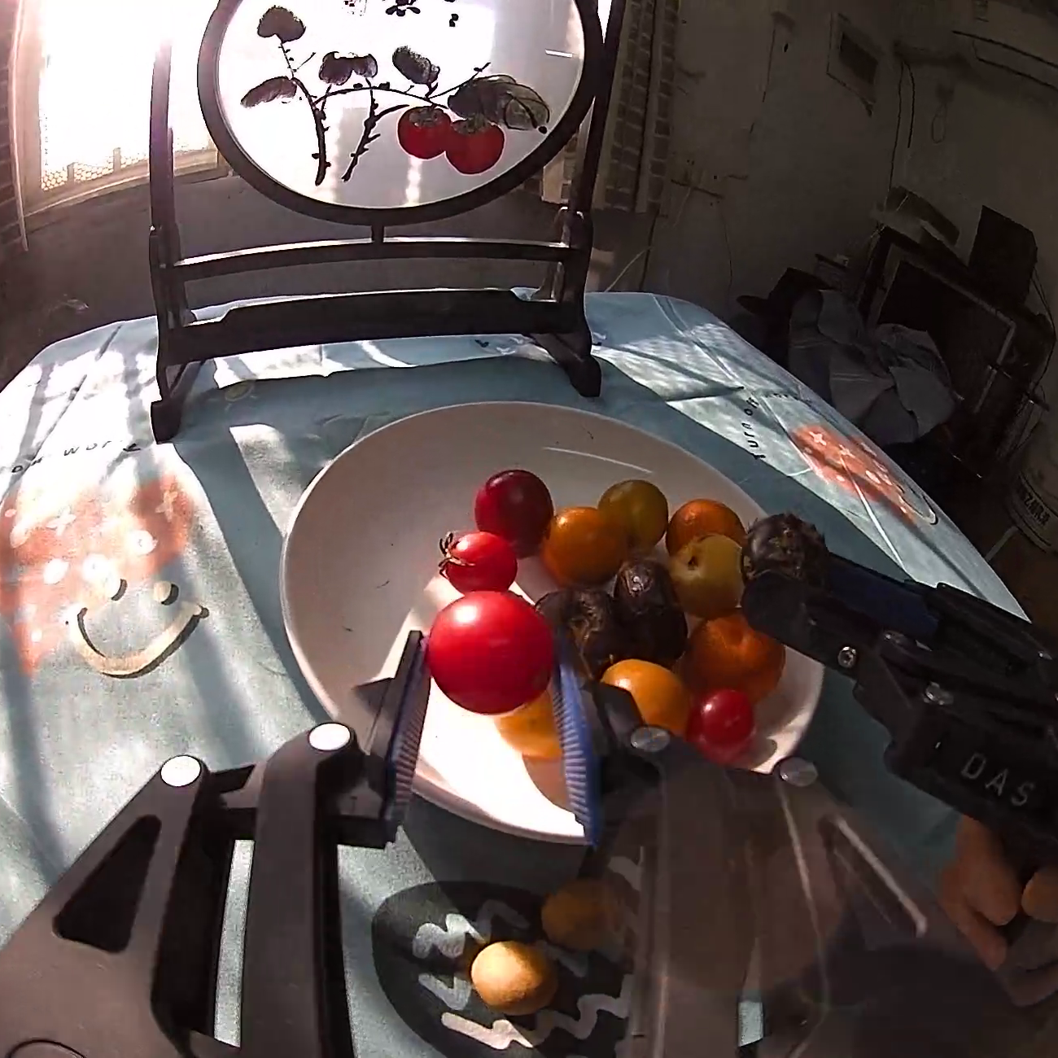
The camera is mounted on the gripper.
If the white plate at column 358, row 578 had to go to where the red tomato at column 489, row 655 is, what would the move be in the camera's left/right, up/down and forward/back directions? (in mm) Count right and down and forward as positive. +59, +2, -116
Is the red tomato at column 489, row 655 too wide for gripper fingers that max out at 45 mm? No
